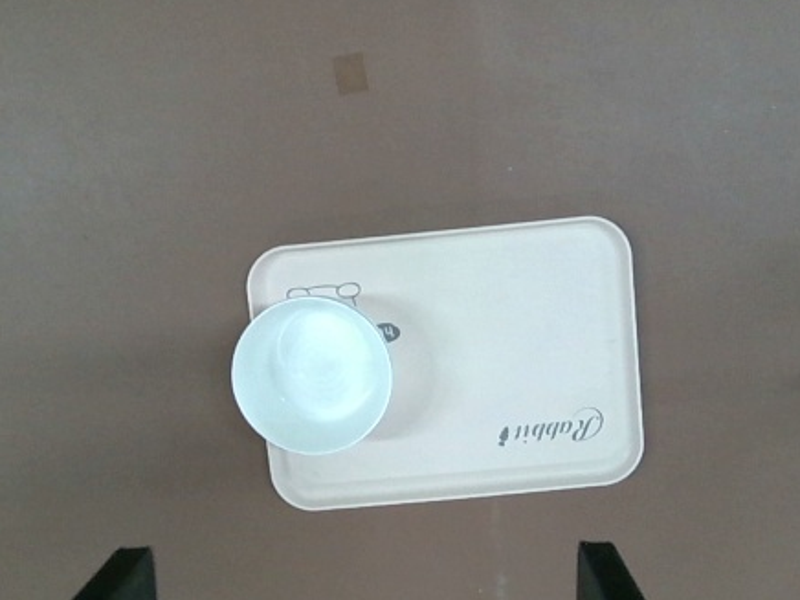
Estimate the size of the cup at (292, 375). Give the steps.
True span ≈ 11.8 cm
Edge pixels: (232, 375), (391, 375)
Span in pixels = 391 - 232 = 159 px
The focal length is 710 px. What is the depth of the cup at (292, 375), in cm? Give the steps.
Depth = focal length × true span / span in pixels = 710 × 11.8 / 159 = 52.7 cm
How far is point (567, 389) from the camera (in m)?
0.577
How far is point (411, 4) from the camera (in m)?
0.548
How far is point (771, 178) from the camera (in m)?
0.557
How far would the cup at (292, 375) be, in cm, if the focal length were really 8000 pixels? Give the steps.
Depth = focal length × true span / span in pixels = 8000 × 11.8 / 159 = 593.7 cm
